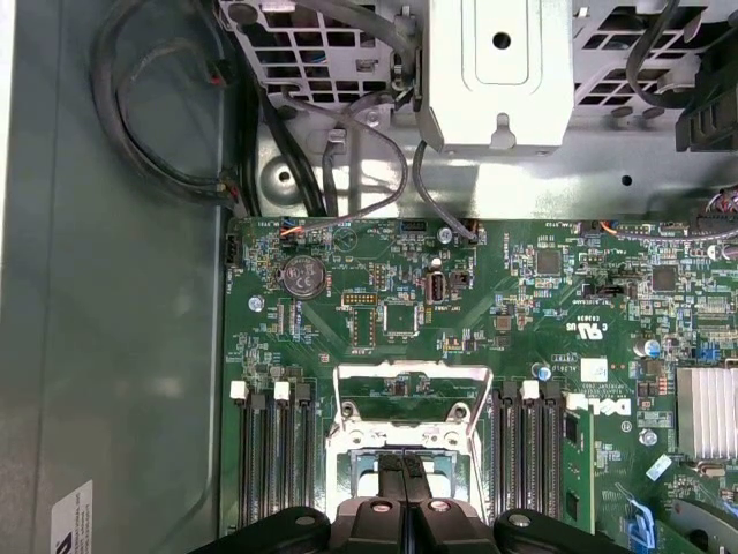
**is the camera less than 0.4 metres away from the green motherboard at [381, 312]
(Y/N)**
Y.

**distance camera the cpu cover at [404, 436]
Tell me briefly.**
Around 0.219 metres.

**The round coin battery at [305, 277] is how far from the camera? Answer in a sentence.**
Its depth is about 0.225 metres.

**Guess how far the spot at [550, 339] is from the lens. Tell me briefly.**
About 0.227 metres from the camera.

